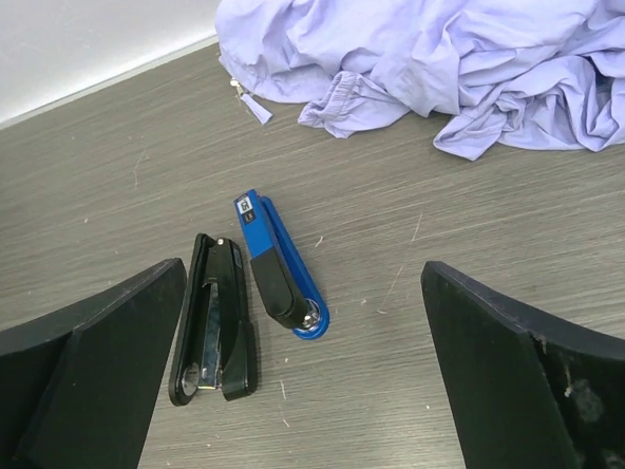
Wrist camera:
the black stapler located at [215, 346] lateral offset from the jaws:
80 millimetres left
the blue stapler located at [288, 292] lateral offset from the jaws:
13 millimetres left
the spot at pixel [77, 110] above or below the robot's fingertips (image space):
above
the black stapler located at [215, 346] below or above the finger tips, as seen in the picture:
below
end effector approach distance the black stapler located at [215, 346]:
69 millimetres
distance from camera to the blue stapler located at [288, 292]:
322 millimetres
